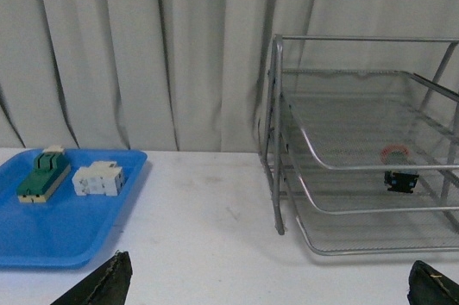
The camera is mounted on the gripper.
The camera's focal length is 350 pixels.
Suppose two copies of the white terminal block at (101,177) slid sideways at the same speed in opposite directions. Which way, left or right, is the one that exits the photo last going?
right
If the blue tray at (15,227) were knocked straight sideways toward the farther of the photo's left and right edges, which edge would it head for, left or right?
right
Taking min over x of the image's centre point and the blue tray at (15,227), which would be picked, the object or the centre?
the object
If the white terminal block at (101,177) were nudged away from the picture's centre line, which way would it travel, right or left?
left
